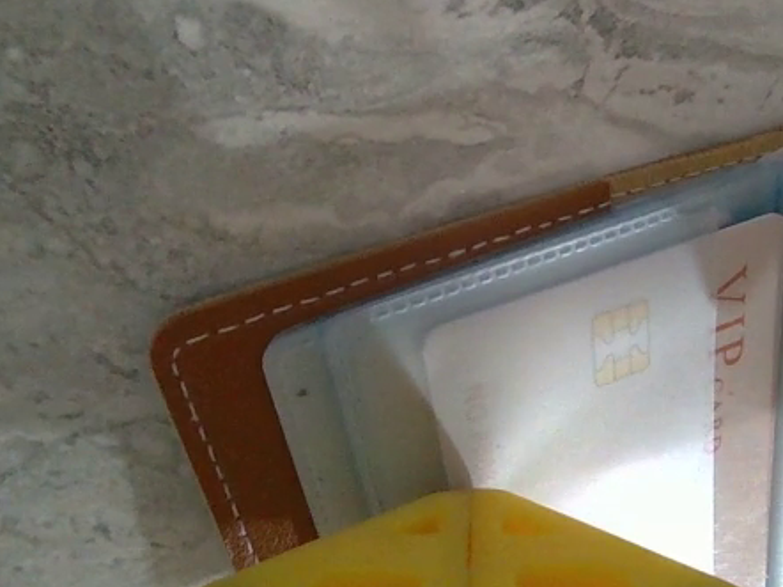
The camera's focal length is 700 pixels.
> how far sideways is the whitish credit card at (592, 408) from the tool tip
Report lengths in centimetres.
From here, 1.7cm to the right.
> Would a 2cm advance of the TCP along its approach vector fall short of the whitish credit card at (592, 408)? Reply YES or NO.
NO.
